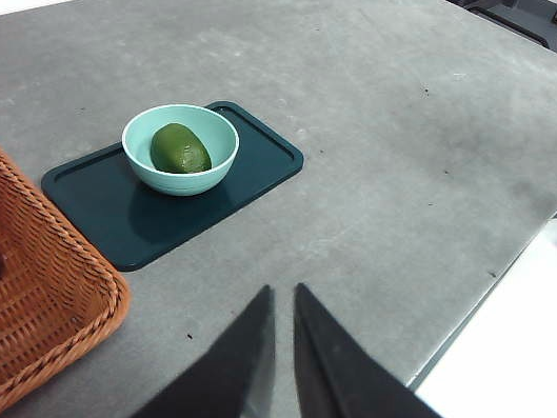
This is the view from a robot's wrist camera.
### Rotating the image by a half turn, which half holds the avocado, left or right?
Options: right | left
right

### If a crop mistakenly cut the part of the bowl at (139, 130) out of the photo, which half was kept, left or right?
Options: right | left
right

